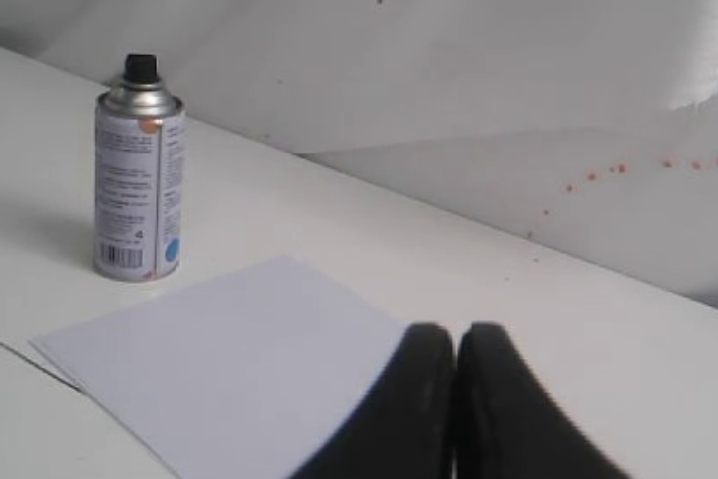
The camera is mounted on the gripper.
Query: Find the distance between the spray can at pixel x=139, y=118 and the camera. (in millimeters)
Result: 578 millimeters
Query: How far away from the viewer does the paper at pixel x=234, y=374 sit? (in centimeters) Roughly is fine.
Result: 55 centimeters
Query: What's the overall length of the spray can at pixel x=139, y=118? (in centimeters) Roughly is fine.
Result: 16 centimeters
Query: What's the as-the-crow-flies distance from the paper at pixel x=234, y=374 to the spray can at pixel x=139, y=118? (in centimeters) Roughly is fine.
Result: 18 centimeters
